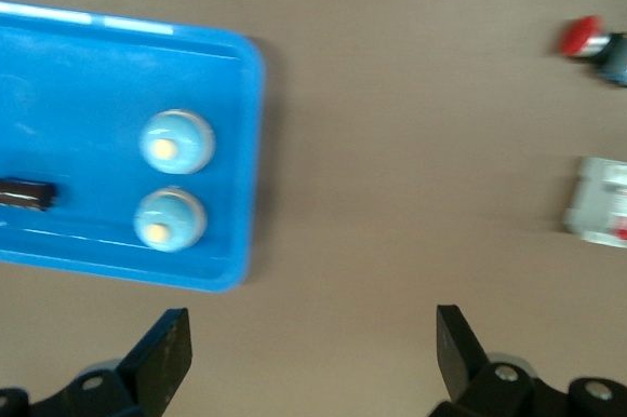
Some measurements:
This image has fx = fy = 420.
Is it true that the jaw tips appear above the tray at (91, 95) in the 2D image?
no
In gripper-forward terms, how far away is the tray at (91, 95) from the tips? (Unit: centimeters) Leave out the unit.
27
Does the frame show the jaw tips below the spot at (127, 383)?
no
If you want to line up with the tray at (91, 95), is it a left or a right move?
left
